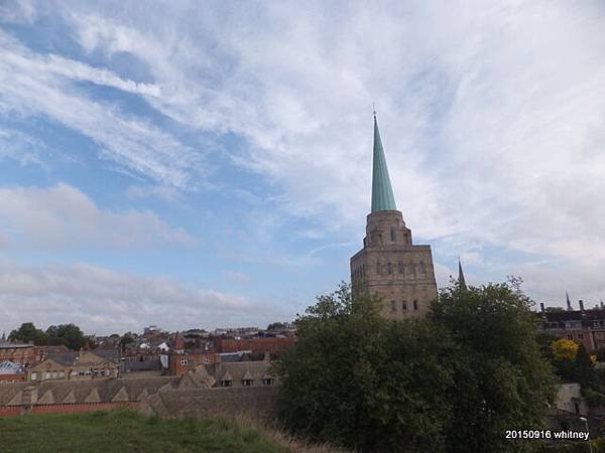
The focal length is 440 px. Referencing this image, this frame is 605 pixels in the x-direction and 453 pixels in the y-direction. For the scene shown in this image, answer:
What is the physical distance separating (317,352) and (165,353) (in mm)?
47141

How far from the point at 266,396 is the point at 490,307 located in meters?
14.3

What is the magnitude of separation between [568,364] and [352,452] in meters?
40.6

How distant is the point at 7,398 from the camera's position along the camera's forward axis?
101 feet

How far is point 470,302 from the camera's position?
2664 cm

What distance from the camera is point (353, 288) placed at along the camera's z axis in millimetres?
50531

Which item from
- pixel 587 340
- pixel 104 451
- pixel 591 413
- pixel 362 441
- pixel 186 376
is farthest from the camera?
pixel 587 340

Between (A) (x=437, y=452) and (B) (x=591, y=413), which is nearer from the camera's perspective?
(A) (x=437, y=452)

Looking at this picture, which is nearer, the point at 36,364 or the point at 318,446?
the point at 318,446

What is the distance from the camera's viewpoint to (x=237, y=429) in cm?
1390

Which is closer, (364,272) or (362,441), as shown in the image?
(362,441)

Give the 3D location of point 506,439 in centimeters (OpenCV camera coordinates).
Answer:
(1049, 1095, 2258)

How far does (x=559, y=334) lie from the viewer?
74375 mm

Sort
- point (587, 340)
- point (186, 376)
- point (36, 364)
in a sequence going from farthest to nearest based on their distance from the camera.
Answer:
point (587, 340) → point (36, 364) → point (186, 376)

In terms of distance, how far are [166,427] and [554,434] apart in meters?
25.8

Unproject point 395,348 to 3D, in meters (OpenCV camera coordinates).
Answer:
(5.06, 6.64, 23.84)

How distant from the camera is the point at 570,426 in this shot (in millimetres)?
36250

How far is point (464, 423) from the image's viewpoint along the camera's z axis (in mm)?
23484

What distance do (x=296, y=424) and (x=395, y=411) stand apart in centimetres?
531

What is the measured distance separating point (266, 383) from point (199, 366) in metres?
7.36

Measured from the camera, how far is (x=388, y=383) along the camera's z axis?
21.4m

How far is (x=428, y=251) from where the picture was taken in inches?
2015

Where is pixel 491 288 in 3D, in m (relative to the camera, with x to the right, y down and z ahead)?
(11.50, 3.77, 26.73)
